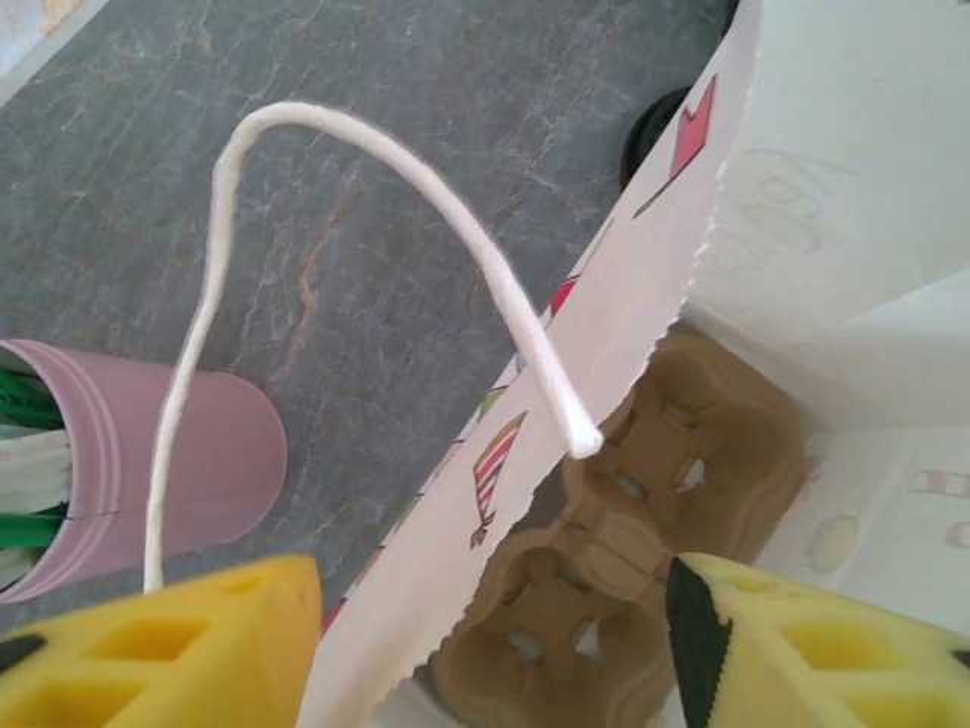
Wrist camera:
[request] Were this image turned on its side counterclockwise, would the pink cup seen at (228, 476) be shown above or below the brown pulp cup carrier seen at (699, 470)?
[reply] below
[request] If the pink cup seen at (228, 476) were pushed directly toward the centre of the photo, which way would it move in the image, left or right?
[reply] right
